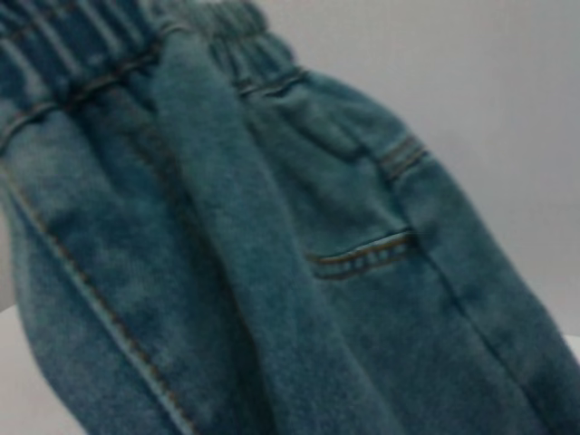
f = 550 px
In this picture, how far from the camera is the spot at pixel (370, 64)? The spot at pixel (370, 64) sits 31.8 centimeters from the camera.
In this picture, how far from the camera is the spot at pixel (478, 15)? The spot at pixel (478, 15) sits 28.2 centimeters from the camera.
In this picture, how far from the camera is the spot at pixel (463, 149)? The spot at pixel (463, 149) sits 32.2 centimeters from the camera.
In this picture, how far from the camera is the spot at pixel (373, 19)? The spot at pixel (373, 19) sits 30.6 centimeters from the camera.
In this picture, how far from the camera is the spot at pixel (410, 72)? The spot at pixel (410, 72) sits 30.9 centimeters from the camera.
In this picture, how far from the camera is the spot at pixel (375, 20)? The spot at pixel (375, 20) sits 30.6 centimeters from the camera.
